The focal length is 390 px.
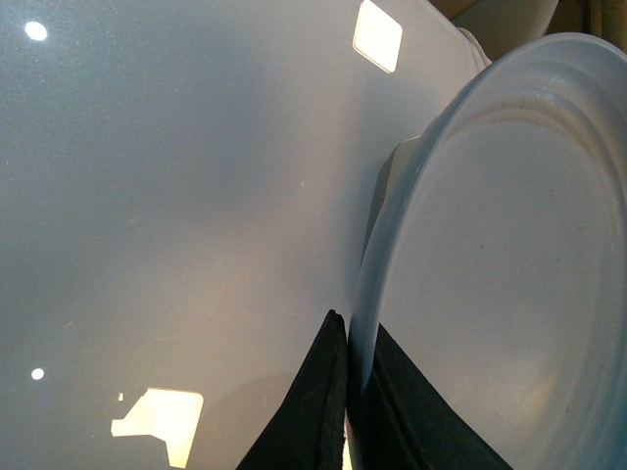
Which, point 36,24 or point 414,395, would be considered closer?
point 414,395

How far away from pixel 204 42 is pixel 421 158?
14.38 inches

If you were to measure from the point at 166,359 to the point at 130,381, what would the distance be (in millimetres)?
31

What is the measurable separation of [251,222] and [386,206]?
310mm

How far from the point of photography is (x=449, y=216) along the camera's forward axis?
12.6cm

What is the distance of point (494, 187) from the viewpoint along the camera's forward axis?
0.449ft

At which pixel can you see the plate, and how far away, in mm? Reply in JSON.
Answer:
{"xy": [509, 284], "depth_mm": 145}

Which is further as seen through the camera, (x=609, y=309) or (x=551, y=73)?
(x=609, y=309)

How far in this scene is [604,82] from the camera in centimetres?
14.1

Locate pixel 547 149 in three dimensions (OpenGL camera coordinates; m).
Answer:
(0.091, 0.035, -0.150)

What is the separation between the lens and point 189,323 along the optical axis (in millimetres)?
348

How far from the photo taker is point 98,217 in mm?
314

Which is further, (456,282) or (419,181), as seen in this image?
(456,282)

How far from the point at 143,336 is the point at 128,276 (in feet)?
0.169

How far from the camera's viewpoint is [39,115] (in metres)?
0.297

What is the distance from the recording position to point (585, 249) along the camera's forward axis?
0.170 meters

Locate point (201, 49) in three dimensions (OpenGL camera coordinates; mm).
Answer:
(-109, 186, -378)

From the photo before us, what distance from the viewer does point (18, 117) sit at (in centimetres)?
28.9
